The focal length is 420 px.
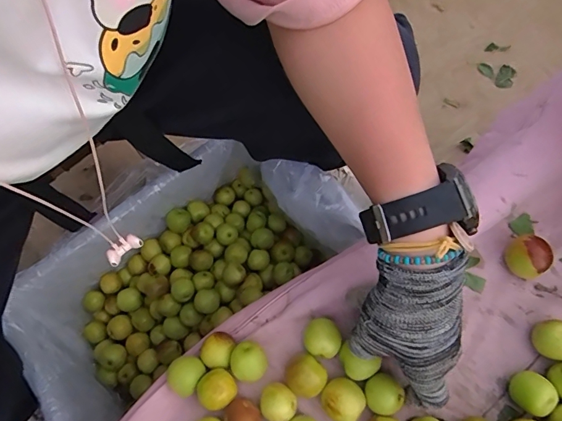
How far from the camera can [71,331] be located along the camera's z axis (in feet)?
1.922

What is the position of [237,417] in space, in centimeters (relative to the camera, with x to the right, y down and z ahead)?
(-3.4, 16.0, 32.6)

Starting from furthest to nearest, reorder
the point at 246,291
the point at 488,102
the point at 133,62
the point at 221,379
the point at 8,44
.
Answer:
the point at 488,102, the point at 246,291, the point at 221,379, the point at 133,62, the point at 8,44

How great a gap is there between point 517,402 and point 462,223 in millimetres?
186

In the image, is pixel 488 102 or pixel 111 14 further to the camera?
pixel 488 102

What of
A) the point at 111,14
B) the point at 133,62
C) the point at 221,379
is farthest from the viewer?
the point at 221,379

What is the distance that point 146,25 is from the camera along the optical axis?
228mm

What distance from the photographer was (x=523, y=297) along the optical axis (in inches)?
14.48

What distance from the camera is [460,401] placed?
342 millimetres

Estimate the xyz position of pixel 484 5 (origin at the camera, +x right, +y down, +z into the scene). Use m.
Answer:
(0.456, -0.459, 0.934)

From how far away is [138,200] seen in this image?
0.545 m

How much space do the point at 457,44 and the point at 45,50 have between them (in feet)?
3.139

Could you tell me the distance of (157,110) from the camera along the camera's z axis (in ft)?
1.335

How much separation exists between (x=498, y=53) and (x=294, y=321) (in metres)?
0.814

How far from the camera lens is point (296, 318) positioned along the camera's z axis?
14.42 inches

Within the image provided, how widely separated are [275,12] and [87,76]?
11.9 cm

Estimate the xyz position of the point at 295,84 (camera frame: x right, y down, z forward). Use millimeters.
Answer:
(10, -91, 301)

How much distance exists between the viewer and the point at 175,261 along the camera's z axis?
0.599 meters

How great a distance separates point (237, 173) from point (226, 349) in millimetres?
364

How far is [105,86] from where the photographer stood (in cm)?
23.5

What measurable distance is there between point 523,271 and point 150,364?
0.472 m

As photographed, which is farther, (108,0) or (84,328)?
(84,328)
